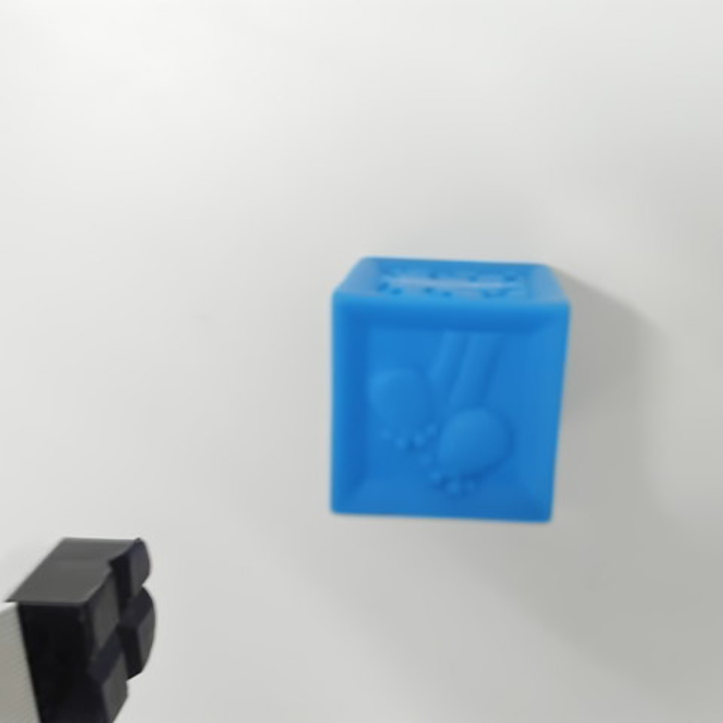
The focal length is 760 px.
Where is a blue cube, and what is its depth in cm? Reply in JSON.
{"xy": [449, 347], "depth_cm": 17.4}
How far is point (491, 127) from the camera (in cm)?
20.7
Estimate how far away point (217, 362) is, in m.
0.224
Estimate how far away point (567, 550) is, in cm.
24.2
